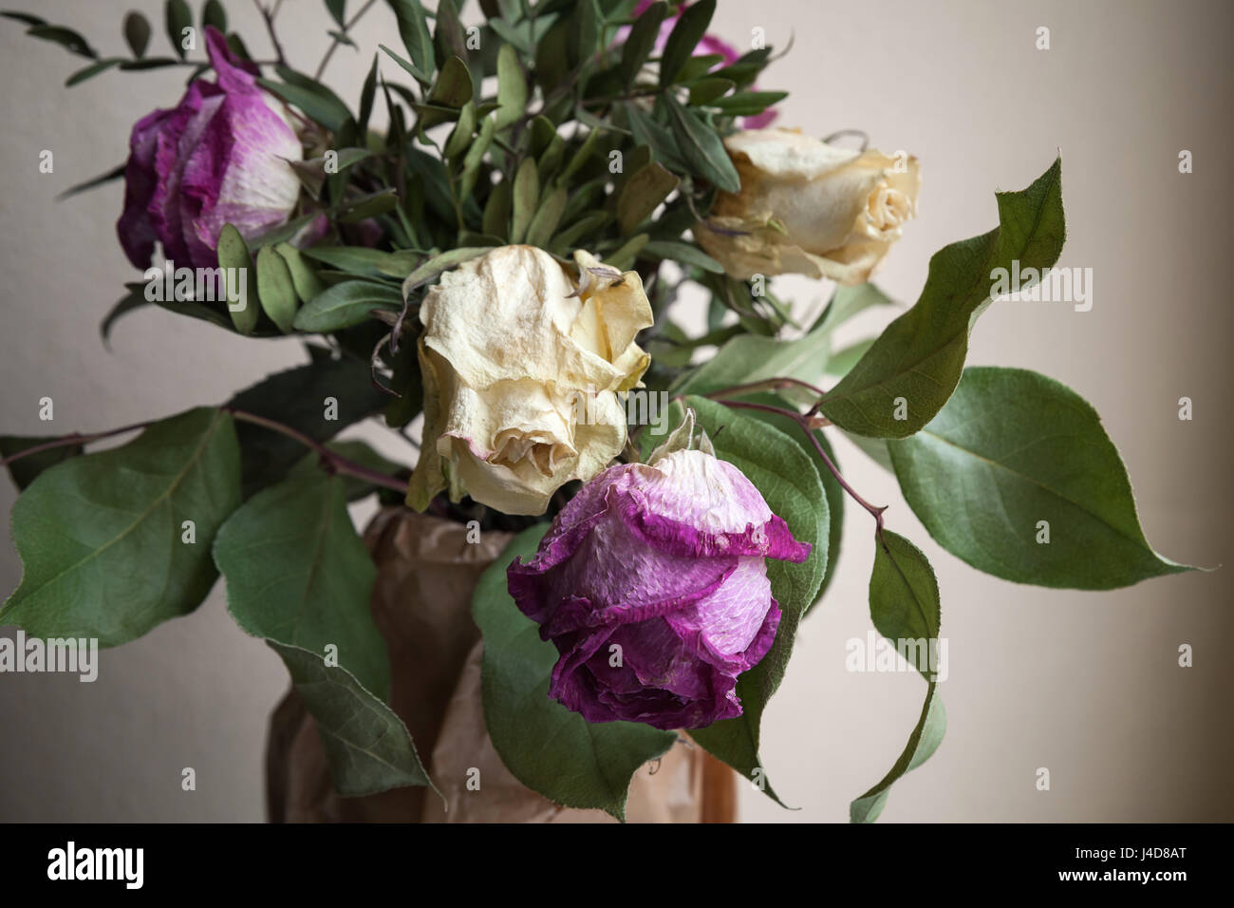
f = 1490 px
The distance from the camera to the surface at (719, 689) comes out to 0.281m.
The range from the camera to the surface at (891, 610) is 0.318m.
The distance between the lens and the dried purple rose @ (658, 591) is 0.274m.
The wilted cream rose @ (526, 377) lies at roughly 0.293m from the camera.
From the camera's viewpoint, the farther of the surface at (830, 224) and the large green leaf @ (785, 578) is the surface at (830, 224).
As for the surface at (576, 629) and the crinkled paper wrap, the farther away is the crinkled paper wrap.
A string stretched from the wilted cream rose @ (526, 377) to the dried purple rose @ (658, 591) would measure 0.051m.
